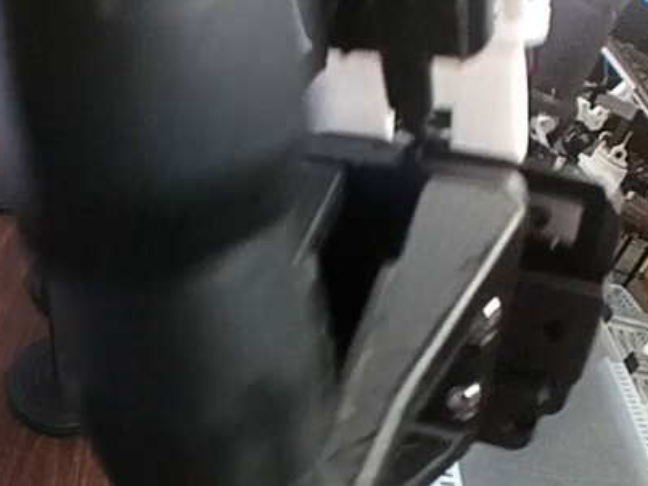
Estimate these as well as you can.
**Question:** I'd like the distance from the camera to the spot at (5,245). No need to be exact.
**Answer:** 56 cm

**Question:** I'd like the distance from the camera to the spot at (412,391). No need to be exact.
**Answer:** 8 cm

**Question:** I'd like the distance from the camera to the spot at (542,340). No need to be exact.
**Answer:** 12 cm

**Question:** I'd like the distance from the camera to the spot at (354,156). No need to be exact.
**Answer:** 12 cm

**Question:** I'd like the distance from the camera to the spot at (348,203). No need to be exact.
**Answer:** 12 cm

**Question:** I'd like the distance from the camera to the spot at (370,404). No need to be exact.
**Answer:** 8 cm

